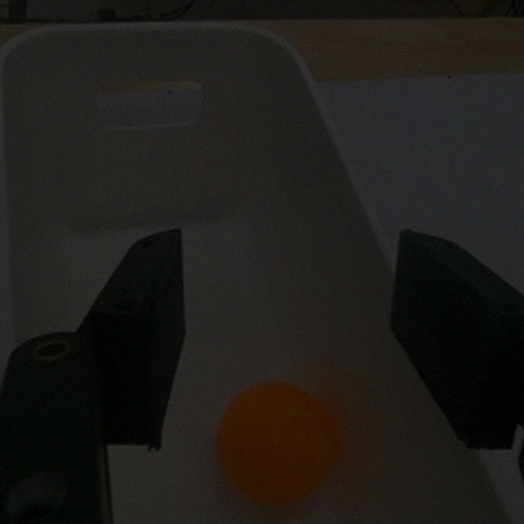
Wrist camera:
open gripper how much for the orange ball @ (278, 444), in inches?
1.7

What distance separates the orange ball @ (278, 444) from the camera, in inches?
6.7

